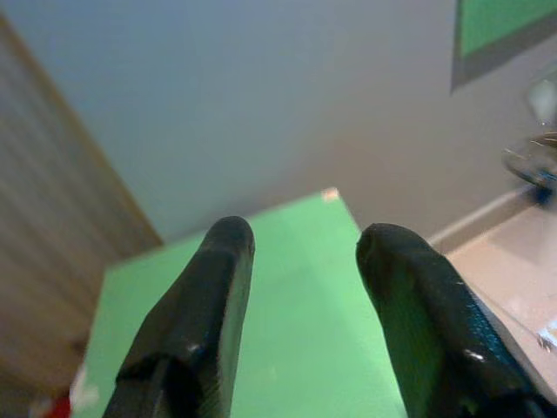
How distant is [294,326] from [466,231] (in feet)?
2.51

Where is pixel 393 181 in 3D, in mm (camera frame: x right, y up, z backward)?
(255, 66, -797)

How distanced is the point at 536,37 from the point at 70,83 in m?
0.90

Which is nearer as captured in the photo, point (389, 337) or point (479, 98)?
point (389, 337)

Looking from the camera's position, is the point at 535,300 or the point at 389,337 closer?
the point at 389,337

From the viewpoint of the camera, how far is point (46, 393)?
92.3 centimetres

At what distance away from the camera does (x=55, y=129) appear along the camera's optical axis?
2.005 feet

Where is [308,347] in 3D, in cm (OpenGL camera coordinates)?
(3.5, -16.8, -43.7)

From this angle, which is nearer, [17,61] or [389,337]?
[389,337]

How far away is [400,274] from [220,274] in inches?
1.51

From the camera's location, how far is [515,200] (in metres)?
1.04

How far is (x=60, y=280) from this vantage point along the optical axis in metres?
0.79

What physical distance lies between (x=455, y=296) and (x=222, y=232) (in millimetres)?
53

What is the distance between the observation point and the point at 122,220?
782 millimetres

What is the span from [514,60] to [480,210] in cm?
41.3

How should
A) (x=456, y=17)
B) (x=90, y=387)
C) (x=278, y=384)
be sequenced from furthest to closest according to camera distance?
1. (x=456, y=17)
2. (x=90, y=387)
3. (x=278, y=384)

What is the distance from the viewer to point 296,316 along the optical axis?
1.560ft

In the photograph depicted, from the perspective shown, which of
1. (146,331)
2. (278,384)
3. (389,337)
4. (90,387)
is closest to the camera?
(146,331)

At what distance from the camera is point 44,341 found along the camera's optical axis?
84.1 cm

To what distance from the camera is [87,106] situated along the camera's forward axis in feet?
1.57

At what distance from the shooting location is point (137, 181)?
0.56 m

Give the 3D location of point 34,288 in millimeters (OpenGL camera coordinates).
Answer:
(-544, -171, -778)

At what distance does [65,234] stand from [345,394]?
660mm
